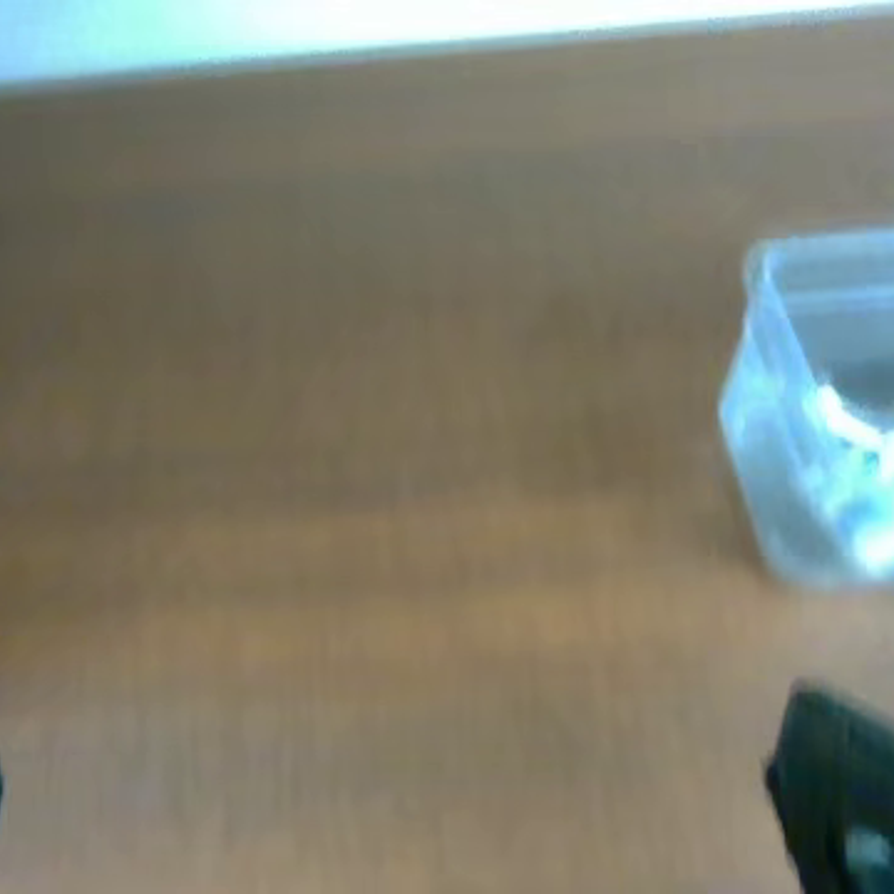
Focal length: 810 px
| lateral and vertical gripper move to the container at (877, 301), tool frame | 22 cm right / 3 cm down. |
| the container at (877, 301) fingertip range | 37 cm. |
